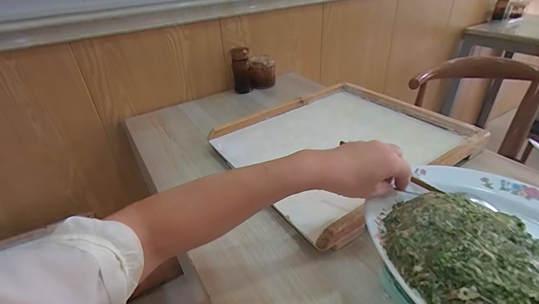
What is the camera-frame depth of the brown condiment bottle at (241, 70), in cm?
93.9
